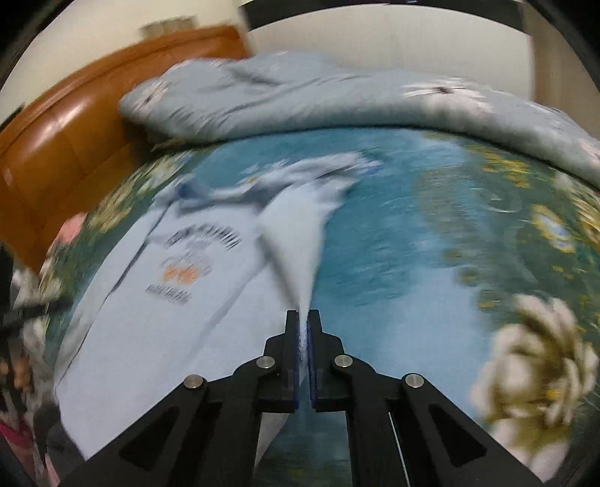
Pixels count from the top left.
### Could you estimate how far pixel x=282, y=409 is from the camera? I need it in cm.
About 6.7 cm.

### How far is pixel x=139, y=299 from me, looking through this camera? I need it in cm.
About 23.2 cm.

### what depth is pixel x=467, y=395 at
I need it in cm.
About 10.1 cm.

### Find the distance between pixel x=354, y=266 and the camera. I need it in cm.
About 19.9 cm.

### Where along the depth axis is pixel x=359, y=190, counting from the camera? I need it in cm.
About 27.1 cm.

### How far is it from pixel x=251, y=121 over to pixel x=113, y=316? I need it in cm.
About 51.7 cm.

